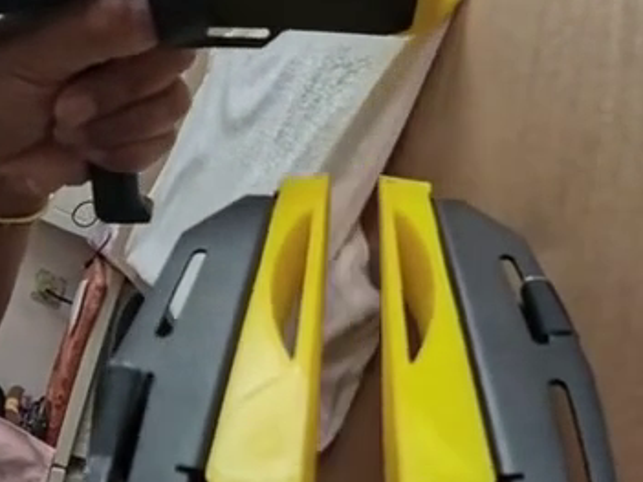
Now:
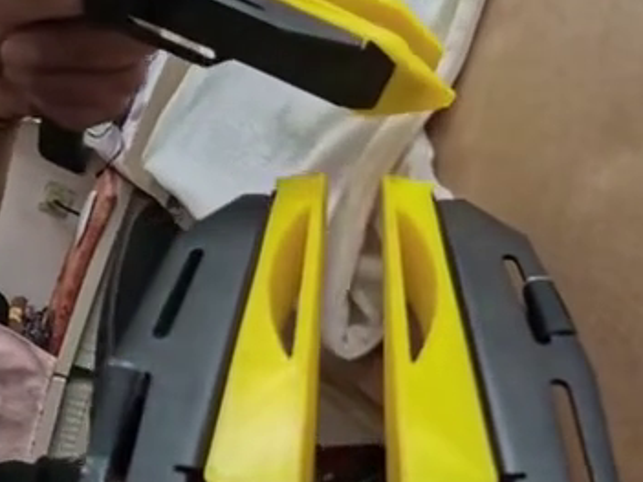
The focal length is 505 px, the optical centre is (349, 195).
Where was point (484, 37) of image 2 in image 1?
[412, 138]
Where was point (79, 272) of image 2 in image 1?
[73, 361]
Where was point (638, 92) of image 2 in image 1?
[554, 192]
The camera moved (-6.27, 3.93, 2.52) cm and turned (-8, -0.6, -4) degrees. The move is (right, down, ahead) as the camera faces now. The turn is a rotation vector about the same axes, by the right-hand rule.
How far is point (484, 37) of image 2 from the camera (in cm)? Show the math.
In image 1: (412, 138)
Lens distortion: too large to triangulate
Depth by eye ≈ 58.2 cm
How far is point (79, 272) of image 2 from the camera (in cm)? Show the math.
In image 1: (73, 361)
Lens distortion: too large to triangulate
Depth by eye ≈ 364.4 cm
